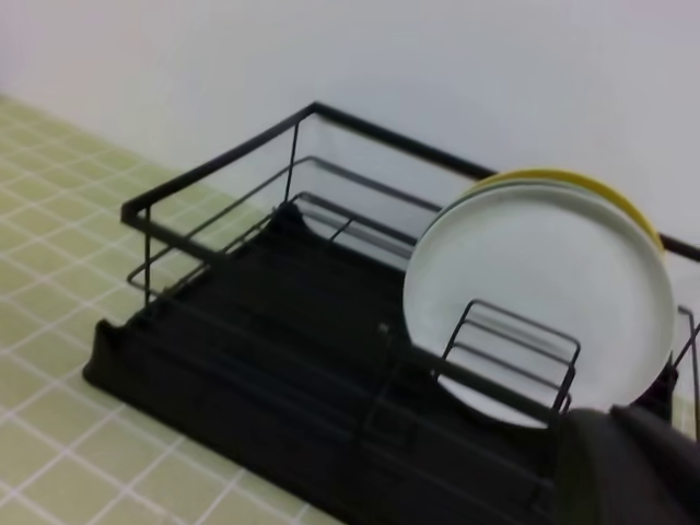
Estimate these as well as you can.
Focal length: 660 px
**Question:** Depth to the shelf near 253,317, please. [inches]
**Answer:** 21.8

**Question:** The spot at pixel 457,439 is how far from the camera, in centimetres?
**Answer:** 49.2

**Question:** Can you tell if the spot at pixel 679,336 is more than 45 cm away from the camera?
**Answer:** Yes.

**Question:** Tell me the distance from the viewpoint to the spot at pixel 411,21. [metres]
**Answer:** 0.582

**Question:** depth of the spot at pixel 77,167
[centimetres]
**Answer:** 69.8

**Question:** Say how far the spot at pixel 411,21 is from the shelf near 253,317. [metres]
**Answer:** 0.291

